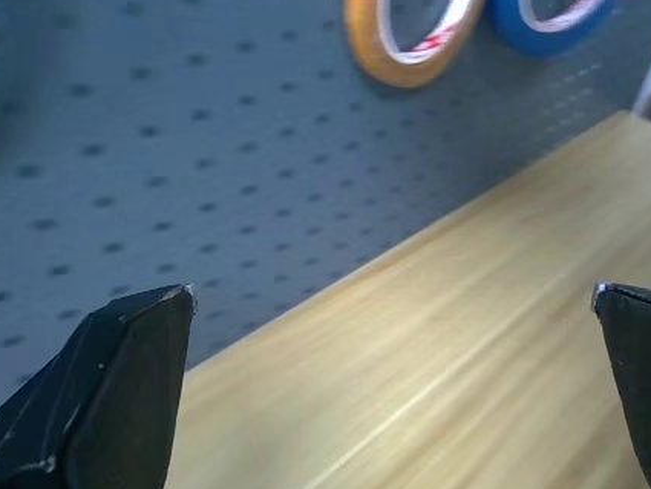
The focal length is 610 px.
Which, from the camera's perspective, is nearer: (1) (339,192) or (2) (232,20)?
(2) (232,20)

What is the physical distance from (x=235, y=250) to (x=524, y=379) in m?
0.186

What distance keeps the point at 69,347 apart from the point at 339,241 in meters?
0.309

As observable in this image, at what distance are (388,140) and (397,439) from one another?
6.73 inches

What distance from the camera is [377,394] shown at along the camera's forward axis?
33.7 cm

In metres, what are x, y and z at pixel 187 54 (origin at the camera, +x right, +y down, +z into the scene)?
(-0.054, -0.074, 0.238)

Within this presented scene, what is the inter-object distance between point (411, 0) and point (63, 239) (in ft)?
0.669

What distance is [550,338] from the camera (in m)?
0.382

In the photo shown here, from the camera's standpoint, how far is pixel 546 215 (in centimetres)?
48.0

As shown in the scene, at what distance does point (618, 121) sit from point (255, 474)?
518 mm

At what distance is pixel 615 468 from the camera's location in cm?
31.5

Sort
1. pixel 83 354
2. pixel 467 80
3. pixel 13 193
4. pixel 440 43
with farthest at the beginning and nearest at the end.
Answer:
pixel 467 80, pixel 440 43, pixel 13 193, pixel 83 354

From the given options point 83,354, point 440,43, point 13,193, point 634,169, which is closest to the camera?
point 83,354

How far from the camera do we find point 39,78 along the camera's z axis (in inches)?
8.02

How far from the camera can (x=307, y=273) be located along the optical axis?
37.4 cm

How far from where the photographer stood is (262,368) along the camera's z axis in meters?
0.345

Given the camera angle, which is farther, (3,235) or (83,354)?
(3,235)

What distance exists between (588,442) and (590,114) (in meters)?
0.355

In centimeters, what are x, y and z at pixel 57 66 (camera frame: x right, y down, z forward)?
(-9.0, -6.0, 20.6)

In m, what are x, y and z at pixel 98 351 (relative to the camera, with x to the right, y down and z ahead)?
(-0.028, 0.013, 0.074)

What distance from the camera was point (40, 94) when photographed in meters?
0.207

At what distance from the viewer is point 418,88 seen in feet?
1.163

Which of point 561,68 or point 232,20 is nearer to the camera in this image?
point 232,20
